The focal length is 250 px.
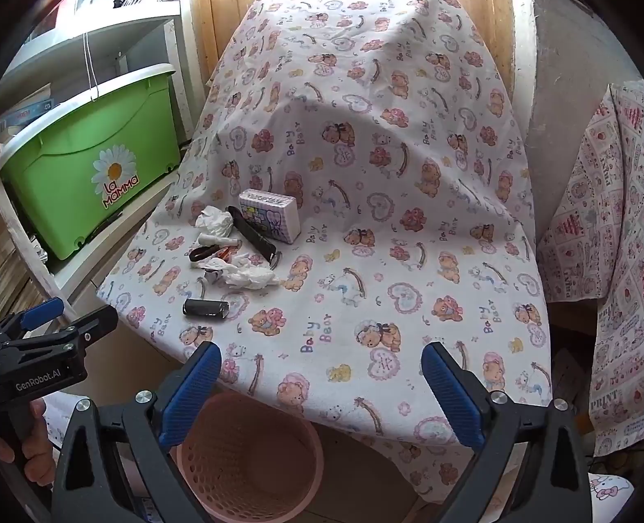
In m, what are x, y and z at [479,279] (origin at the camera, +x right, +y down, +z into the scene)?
(0.171, 0.018, 0.234)

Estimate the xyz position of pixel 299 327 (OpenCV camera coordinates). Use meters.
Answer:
(-0.020, 0.057, 0.212)

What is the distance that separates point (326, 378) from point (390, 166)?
0.223m

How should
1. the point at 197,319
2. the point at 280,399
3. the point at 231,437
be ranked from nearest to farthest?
the point at 280,399 < the point at 197,319 < the point at 231,437

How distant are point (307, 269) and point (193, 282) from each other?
13.4 centimetres

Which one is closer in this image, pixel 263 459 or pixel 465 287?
pixel 465 287

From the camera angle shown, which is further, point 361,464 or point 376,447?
point 361,464

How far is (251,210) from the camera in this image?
0.287 m

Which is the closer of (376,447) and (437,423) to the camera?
(437,423)

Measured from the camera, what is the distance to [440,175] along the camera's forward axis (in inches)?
9.59

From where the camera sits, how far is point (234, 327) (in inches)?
8.42

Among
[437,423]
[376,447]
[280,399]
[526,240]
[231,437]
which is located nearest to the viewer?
[437,423]

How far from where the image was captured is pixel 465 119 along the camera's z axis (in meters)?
0.261

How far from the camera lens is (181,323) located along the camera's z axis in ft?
0.720

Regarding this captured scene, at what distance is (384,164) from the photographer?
0.258 meters

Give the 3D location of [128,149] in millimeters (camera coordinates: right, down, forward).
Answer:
(-398, -237, 364)

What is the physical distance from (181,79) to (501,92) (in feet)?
2.268

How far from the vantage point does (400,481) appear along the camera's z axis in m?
0.361

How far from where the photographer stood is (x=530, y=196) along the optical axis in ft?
0.894

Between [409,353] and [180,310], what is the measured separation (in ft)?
0.747

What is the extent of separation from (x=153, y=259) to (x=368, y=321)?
301 mm

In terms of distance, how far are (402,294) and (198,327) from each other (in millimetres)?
199

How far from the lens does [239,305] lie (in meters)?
0.233
